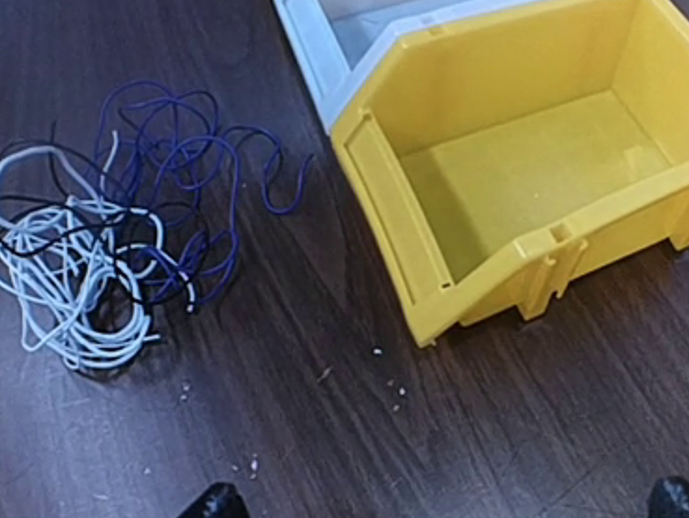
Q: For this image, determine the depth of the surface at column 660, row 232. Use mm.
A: around 271 mm
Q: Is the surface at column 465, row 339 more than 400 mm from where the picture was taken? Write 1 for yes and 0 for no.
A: 0
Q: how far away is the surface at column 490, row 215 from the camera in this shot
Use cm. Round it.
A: around 31 cm
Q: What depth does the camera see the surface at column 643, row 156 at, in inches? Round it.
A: around 12 in
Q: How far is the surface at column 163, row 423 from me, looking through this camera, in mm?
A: around 279 mm
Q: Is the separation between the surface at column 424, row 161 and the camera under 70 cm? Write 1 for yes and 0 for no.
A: 1
